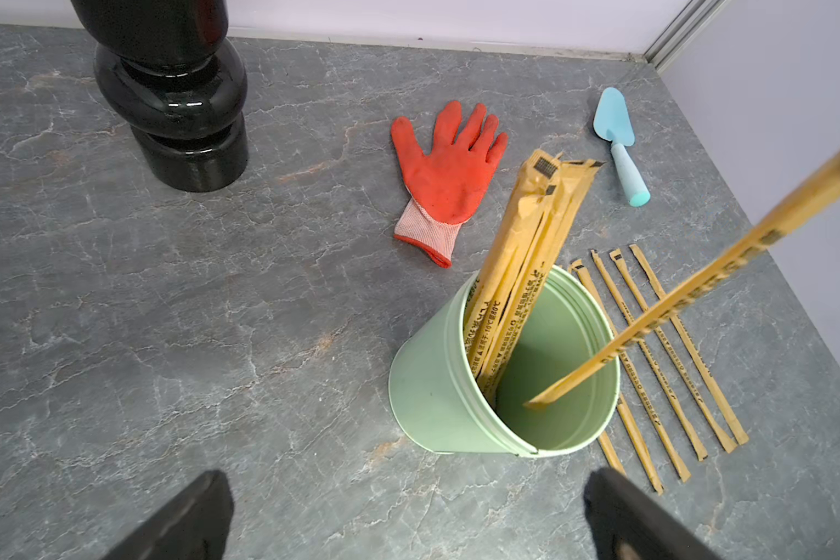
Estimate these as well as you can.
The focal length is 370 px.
Prompt: Would the red glove need a longer hook than the mint-green cup to pull it in to the camera?
Response: yes

Prompt: Flicking between left and right images of a stereo camera here, which would appear to jump less: the mint-green cup or the red glove?
Response: the red glove

Prompt: Suppose the red glove was the goal and the gripper had been traveling to the left as the camera sees it. Has it stopped short or overshot?
Response: overshot

